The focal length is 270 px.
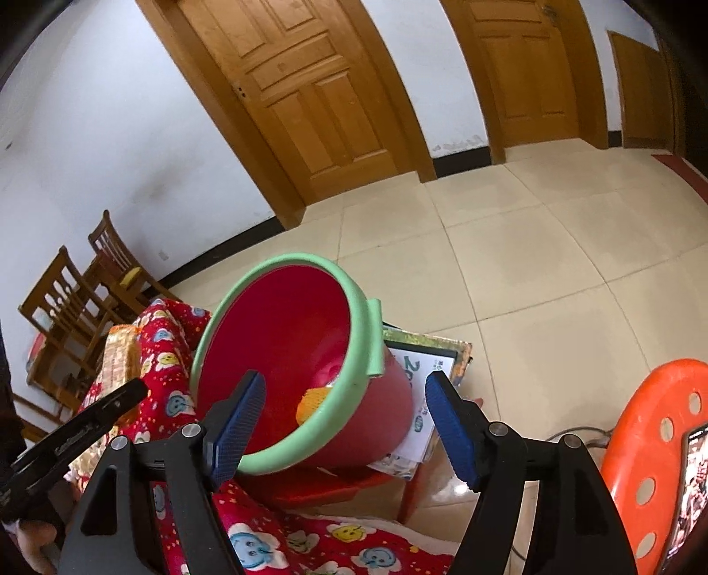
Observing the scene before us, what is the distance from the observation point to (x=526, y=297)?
71.3cm

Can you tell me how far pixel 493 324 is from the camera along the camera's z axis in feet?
2.35

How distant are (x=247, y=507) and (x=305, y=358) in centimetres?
32.1

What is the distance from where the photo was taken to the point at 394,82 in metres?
0.98

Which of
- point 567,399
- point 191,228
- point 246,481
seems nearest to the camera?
point 246,481

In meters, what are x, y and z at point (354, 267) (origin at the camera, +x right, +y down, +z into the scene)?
(0.030, -0.152, 1.160)

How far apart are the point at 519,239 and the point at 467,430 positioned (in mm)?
1031

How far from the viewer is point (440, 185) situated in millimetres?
1307

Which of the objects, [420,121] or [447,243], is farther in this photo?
[420,121]

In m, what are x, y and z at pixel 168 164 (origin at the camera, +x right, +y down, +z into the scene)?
(-1.143, -0.883, 1.307)

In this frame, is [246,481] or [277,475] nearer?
[246,481]

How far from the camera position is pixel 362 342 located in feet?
0.71

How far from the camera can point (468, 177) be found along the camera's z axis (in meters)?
1.26

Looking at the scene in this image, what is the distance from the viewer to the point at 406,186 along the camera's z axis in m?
1.44

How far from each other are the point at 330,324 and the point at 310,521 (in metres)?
0.28

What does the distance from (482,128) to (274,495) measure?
1.62 metres

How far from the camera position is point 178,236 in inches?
68.69

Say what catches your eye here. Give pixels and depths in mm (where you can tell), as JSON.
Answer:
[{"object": "orange scrap", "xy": [314, 403]}, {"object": "orange perforated stool", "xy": [655, 442]}, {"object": "tilted bucket", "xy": [288, 350], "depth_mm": 425}]
